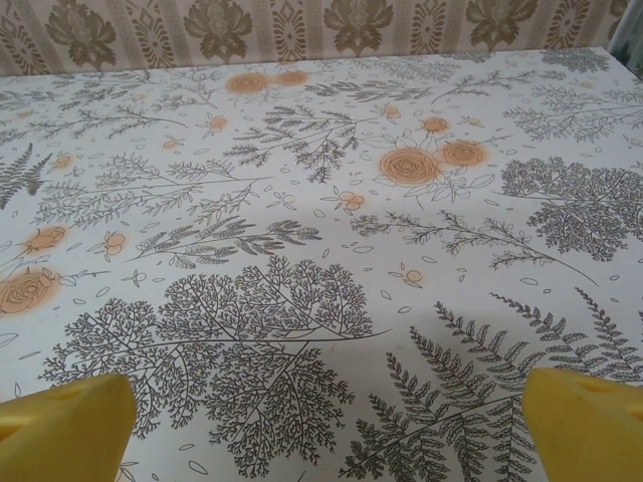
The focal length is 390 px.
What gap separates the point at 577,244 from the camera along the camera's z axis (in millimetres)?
213

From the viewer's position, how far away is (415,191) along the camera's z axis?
251 millimetres

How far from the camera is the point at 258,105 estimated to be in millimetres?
331

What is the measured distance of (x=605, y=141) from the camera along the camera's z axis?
279mm

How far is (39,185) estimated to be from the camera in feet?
0.892

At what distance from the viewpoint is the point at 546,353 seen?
0.570ft

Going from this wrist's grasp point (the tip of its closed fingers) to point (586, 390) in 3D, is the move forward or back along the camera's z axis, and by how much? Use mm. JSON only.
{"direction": "back", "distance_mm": 17}

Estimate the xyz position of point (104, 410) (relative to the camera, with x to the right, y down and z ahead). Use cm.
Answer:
(-4.6, 3.6, 8.2)

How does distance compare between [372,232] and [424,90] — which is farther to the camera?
[424,90]

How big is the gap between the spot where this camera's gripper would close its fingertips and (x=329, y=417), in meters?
0.077

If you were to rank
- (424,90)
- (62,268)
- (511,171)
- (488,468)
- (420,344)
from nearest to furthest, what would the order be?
1. (488,468)
2. (420,344)
3. (62,268)
4. (511,171)
5. (424,90)

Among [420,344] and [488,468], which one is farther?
[420,344]

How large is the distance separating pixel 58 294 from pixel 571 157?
0.330 metres

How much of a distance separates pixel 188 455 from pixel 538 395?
0.428ft

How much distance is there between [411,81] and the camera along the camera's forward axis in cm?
34.8

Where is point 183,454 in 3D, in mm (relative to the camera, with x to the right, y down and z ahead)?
(-56, 84, 153)

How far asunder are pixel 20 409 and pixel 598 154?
0.327 meters

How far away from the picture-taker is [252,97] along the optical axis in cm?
34.0

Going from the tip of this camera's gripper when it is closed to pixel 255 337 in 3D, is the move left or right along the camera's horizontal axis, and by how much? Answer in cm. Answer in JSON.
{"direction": "left", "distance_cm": 3.4}

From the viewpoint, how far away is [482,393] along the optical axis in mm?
165

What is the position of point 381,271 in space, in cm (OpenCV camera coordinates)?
(3.0, 1.6, 20.8)

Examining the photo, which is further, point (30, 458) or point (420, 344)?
point (420, 344)

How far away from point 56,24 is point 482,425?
19.52 inches

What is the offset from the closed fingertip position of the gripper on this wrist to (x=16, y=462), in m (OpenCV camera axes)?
(-0.049, -0.001, -0.033)

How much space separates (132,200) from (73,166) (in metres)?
0.070

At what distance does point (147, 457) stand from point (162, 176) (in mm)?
183

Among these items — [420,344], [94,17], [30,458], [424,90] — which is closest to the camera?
[30,458]
